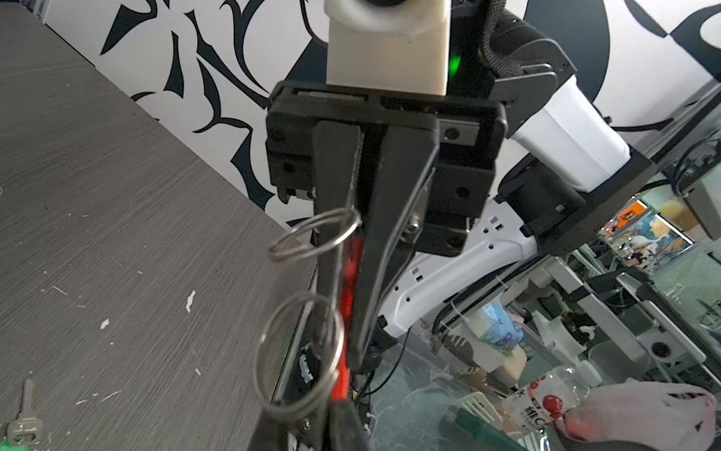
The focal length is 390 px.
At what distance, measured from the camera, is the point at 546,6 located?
2.080 ft

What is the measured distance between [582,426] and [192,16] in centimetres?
148.9

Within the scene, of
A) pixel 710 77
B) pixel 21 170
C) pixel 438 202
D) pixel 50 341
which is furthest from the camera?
pixel 710 77

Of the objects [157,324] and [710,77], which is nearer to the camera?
[157,324]

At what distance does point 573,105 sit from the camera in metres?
0.328

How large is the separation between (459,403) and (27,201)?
75.1 cm

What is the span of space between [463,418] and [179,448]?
20.15 inches

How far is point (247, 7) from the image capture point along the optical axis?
65.5 centimetres

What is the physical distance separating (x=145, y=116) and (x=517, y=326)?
2.822 ft

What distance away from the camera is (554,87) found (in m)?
0.268

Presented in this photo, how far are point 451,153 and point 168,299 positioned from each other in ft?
1.379

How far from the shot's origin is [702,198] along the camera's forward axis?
0.616 m

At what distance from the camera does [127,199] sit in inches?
20.41

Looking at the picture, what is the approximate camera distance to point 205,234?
0.588 metres

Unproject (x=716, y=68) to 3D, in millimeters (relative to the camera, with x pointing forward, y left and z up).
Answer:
(659, -529, 224)

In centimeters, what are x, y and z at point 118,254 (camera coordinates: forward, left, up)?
(45.4, 30.4, -3.3)

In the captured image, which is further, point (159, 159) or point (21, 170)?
point (159, 159)

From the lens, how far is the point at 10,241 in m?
0.366

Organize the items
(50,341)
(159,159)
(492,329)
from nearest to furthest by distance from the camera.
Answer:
(50,341)
(159,159)
(492,329)

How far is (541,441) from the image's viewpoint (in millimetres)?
833

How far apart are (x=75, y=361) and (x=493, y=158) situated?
0.404m

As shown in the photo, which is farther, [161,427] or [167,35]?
[167,35]

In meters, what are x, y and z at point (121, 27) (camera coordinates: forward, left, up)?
(0.680, 0.467, 0.363)
